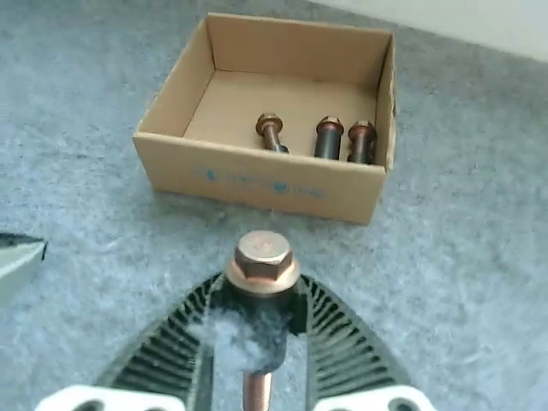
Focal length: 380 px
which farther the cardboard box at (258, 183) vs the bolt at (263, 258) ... the cardboard box
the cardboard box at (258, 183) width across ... 6.3 inches
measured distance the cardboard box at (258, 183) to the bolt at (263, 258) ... 5.6 inches
